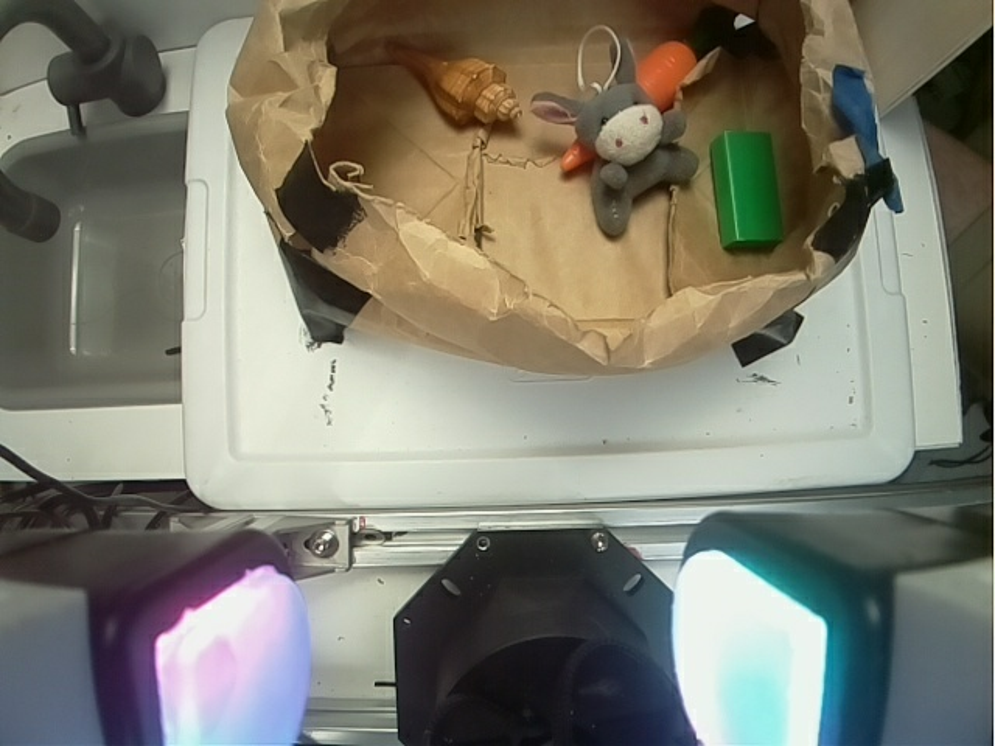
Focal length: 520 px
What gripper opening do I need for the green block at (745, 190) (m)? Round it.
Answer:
Close to 0.03 meters.
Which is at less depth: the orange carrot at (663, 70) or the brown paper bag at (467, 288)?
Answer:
The brown paper bag sits closer.
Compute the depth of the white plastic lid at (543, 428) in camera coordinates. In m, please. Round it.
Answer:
Roughly 0.28 meters.
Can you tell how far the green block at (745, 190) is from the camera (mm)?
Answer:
The green block at (745, 190) sits about 262 millimeters away.
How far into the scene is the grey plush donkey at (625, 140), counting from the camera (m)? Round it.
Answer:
I'd estimate 0.23 meters.
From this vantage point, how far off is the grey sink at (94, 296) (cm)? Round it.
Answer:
Approximately 35 centimeters.
